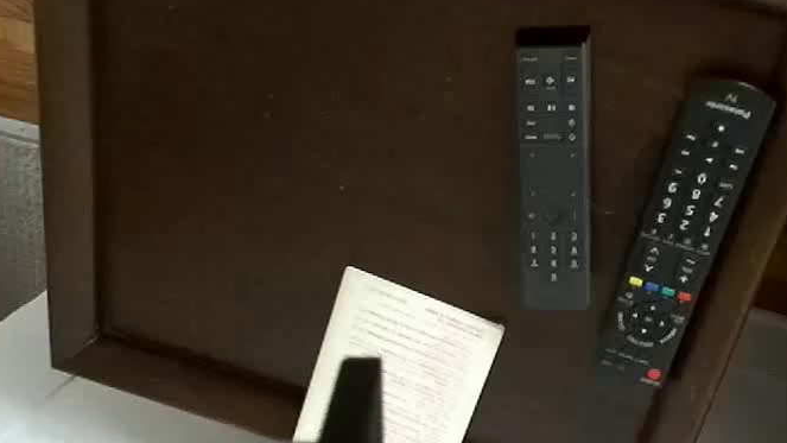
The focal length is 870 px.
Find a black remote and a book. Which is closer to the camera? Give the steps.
Black remote: pixel (557, 176), depth ≈ 54.6 cm
Book: pixel (438, 378), depth ≈ 64.3 cm
Compare the depths: 54.6 < 64.3
Closer to the camera: black remote
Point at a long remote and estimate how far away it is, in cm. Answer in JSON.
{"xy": [684, 232], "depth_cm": 53.6}
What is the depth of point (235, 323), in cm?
69.3
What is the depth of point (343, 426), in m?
0.130
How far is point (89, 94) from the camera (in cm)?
62.0
